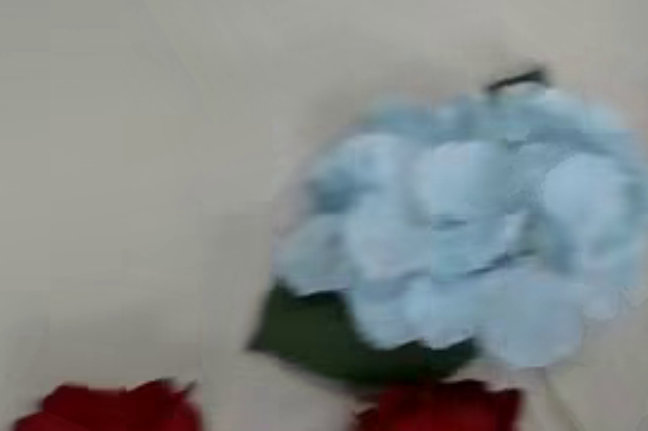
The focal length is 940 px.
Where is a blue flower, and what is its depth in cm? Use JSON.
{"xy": [520, 225], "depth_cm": 36.5}
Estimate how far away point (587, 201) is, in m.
0.367
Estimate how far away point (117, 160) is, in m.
0.372
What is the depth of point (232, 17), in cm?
40.6
